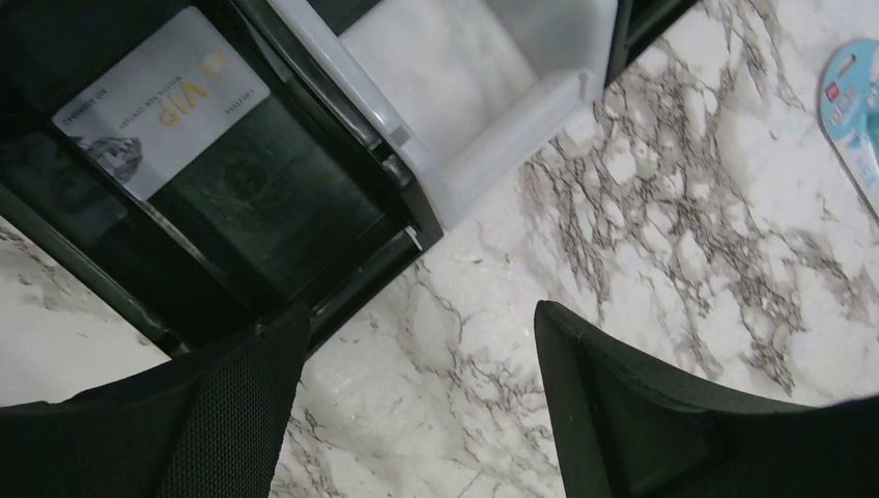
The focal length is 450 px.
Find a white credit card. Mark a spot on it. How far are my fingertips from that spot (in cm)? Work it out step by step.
Where the fingertips would meet: pixel (421, 310), depth ≈ 14.9 cm
White credit card: pixel (157, 109), depth ≈ 22.8 cm
Ahead = object depth - fingertip depth = 22.8 - 14.9 = 7.9 cm
Right of the fingertips ≈ -14.0 cm
Down from the fingertips ≈ -9.3 cm
Total distance = √(ahead² + right² + down²) = √(7.9² + (-14.0)² + (-9.3)²) = 18.6 cm
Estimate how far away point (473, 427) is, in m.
0.302
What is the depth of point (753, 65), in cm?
31.4
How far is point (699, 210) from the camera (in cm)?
32.1
